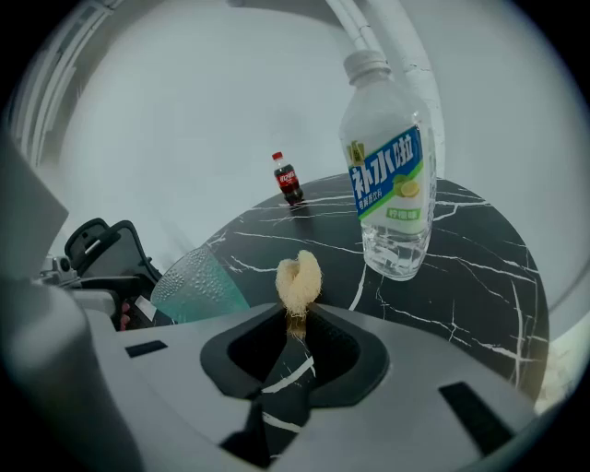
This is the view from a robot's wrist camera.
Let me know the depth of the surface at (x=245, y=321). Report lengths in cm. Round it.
Estimated at 7 cm.
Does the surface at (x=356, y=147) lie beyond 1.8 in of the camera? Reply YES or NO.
YES
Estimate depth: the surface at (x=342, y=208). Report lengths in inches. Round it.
It's 12 in away.
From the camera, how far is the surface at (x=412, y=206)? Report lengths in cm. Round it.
It's about 8 cm away.
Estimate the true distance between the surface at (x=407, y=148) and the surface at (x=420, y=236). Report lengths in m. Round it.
About 0.07 m, straight-line.
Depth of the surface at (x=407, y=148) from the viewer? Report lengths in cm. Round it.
It's roughly 6 cm from the lens.
